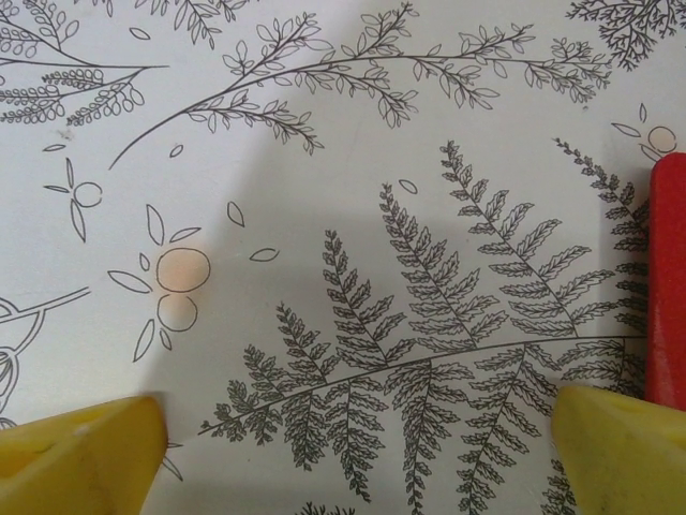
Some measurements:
Tell me how far it is between pixel <627, 433> and the card holder located at <667, 279>. -> About 41 mm
Tell me how far it is between pixel <57, 353> and pixel <182, 399>. -> About 31 mm
Tell me how far it is between pixel <511, 409> and pixel <393, 342>. -> About 32 mm
Tell me how far it is between pixel <477, 405> and pixel <4, 285>. -> About 115 mm
Is it more than 200 mm from the camera to pixel <477, 405>? -> No
Estimate the camera's range to pixel <182, 399>. -> About 95 mm
What's the distance from my viewpoint to the card holder located at <667, 279>? -> About 91 mm
Find the depth of pixel <4, 285>. -> About 98 mm
